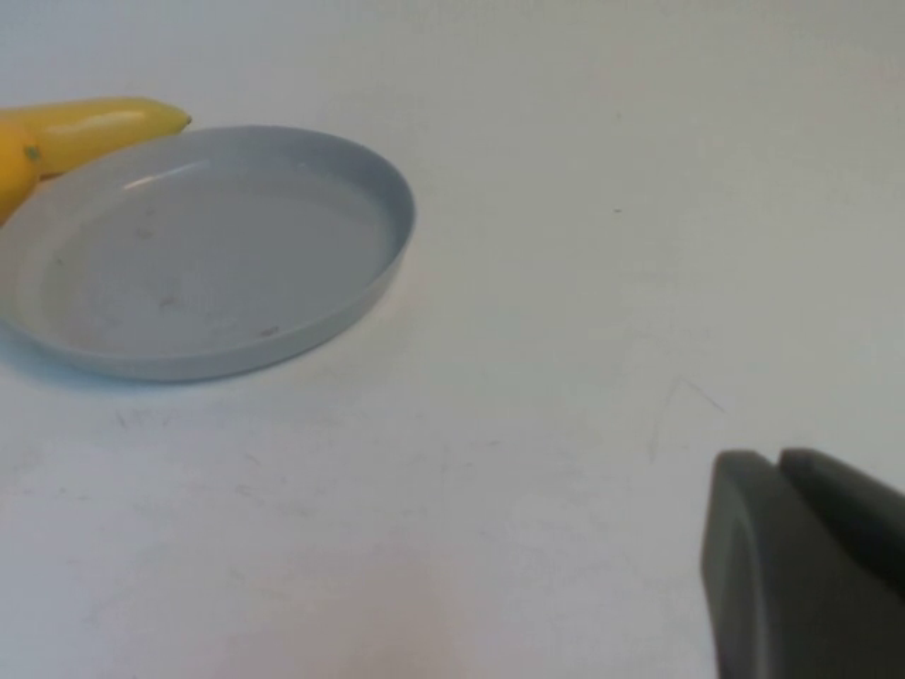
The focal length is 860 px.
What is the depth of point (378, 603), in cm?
25.6
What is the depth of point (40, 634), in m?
0.250
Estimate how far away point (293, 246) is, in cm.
38.8
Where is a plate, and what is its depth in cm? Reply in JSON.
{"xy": [208, 253], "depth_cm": 38.5}
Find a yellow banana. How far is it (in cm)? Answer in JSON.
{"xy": [74, 133], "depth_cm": 43.3}
